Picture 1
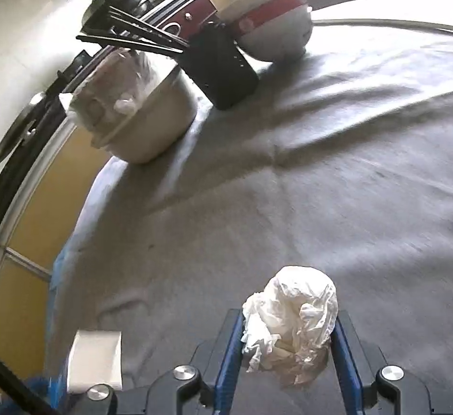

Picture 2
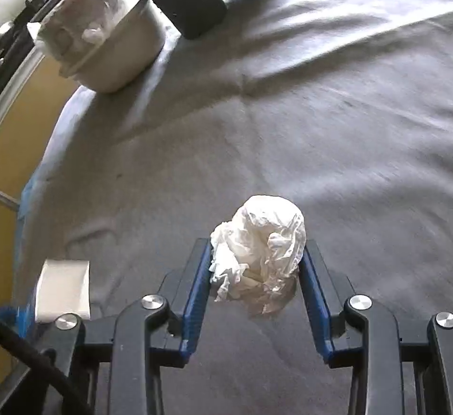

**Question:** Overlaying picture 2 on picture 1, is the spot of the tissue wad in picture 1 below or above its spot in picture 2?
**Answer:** below

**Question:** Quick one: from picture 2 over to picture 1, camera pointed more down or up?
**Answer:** up

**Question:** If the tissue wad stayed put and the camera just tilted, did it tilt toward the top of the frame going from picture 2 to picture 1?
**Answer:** yes

